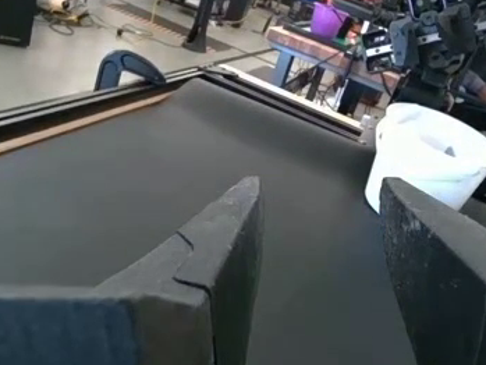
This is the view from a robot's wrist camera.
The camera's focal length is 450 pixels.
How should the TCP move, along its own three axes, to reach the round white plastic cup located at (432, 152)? Right: 151 millimetres, down: 146 millimetres and forward: 361 millimetres
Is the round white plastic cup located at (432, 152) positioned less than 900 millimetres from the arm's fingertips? Yes
